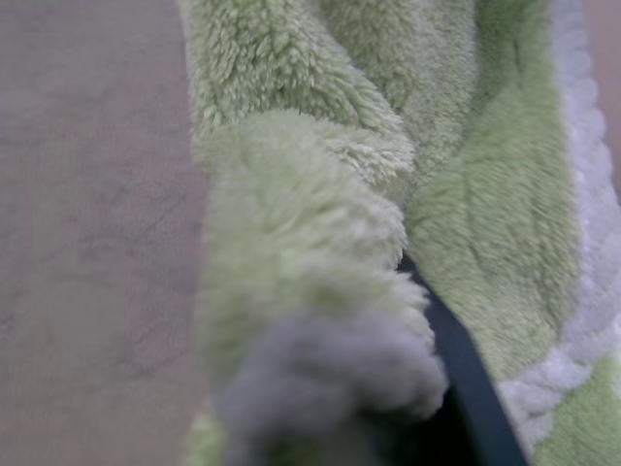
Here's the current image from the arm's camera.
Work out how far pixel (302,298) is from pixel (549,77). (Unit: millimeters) approximately 79 millimeters
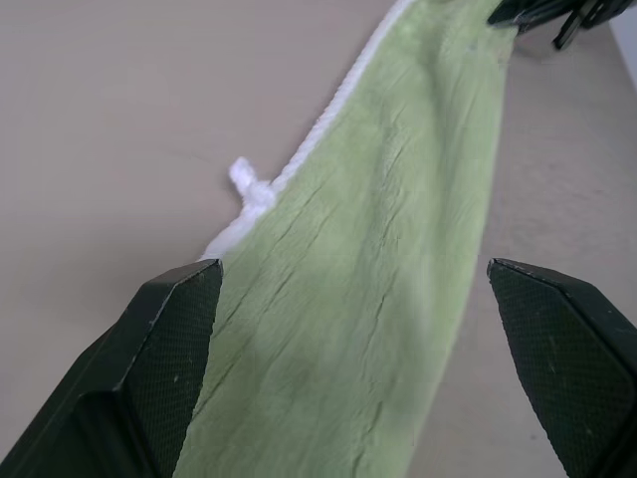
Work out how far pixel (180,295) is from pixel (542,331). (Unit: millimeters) approximately 72 millimeters
